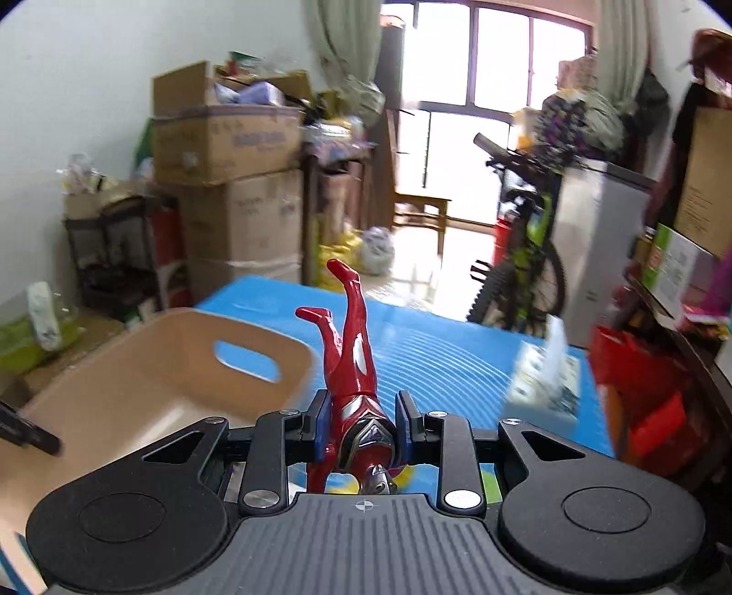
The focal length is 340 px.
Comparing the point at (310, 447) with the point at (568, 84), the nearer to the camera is the point at (310, 447).
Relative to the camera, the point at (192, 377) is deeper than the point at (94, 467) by 11.7 cm.
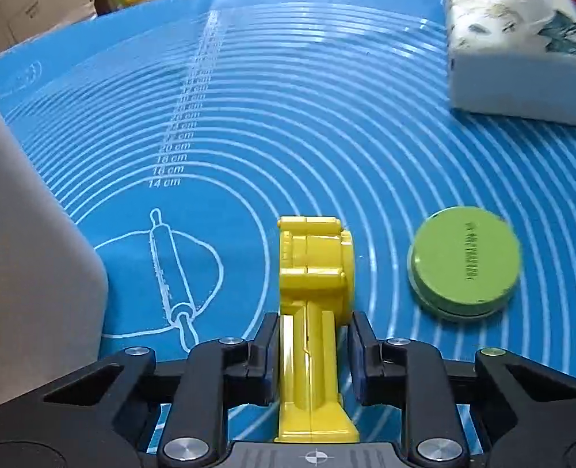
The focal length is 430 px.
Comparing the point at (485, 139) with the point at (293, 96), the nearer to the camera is the point at (485, 139).
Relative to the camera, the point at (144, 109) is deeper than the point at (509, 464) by 24.7 cm.
